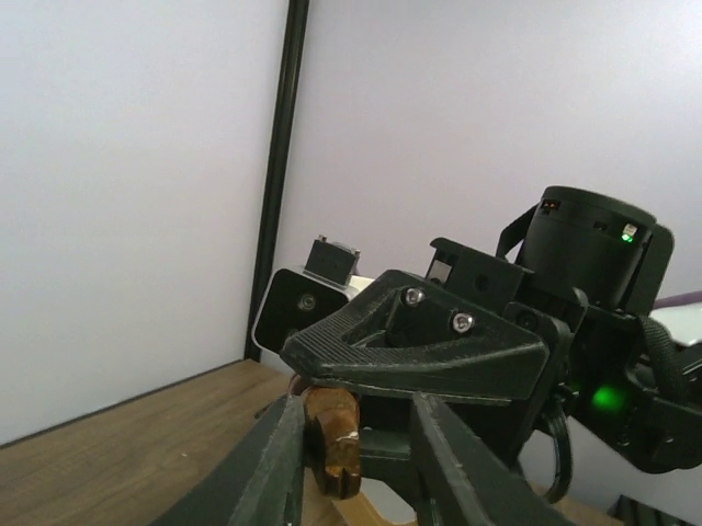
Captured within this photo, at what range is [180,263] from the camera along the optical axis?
765 millimetres

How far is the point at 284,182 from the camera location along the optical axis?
3.003ft

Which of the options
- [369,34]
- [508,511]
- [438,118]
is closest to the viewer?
[508,511]

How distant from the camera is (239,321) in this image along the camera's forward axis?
0.93 meters

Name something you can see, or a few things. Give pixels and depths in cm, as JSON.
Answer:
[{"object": "green light", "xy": [601, 397], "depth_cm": 23.2}]

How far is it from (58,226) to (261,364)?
46.6 cm

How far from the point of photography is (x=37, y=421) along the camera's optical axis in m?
0.60

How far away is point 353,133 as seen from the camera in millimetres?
830

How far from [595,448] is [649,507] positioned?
10.2 cm

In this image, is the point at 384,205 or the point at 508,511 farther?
the point at 384,205

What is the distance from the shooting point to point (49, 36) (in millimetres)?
519

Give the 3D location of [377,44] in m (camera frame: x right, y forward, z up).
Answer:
(0.042, 0.795, 0.414)

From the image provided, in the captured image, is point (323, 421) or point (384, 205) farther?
point (384, 205)

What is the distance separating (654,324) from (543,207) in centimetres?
8.4

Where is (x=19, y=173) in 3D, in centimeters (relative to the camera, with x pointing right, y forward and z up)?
(-41.3, 52.2, 11.5)

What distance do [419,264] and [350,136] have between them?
28.3 centimetres

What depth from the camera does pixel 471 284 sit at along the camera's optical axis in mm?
171

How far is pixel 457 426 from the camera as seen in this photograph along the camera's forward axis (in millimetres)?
75
